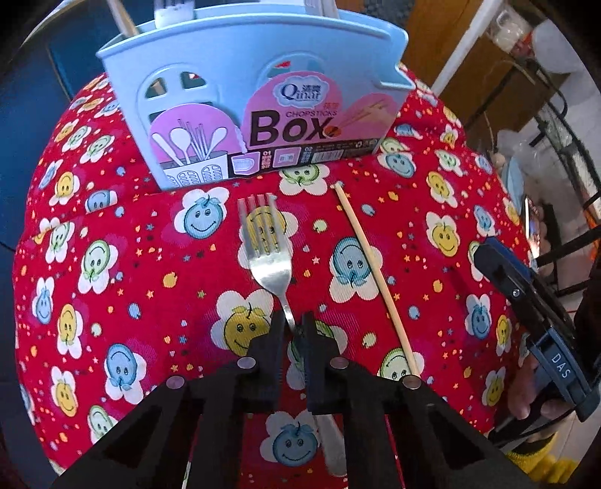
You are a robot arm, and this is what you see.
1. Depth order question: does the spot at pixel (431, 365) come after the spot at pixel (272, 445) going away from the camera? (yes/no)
Yes.
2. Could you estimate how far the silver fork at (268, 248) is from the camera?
0.133 m.
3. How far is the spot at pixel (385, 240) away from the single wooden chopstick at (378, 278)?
0.028 m.
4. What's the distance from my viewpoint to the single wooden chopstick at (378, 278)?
0.134 m.
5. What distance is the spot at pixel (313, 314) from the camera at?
0.118 m.
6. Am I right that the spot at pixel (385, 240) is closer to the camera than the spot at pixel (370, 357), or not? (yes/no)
No.
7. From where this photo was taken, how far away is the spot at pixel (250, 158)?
0.138 m.
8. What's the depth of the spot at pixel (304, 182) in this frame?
0.153 m.
